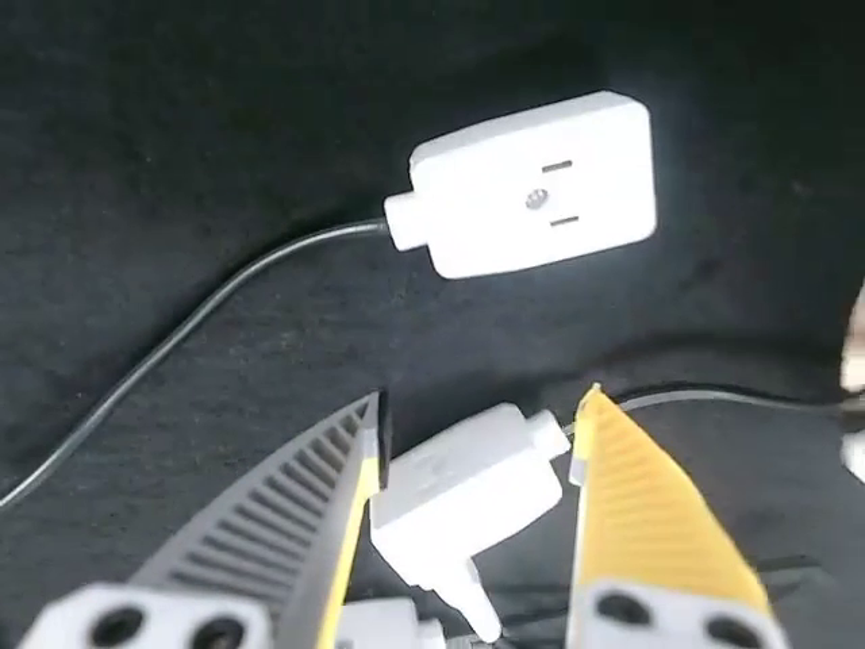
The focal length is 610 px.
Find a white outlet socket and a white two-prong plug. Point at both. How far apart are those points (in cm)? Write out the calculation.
White outlet socket: pixel (535, 189), depth ≈ 12.8 cm
White two-prong plug: pixel (466, 490), depth ≈ 16.3 cm
Offset across the image ≈ 7.3 cm
Depth offset = 16.3 - 12.8 = 3.5 cm
Distance = √(offset across the image² + depth offset²) = √(7.3² + 3.5²) = 8.1 cm
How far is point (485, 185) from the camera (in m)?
0.13
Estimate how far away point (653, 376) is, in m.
0.17
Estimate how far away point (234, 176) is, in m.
0.14
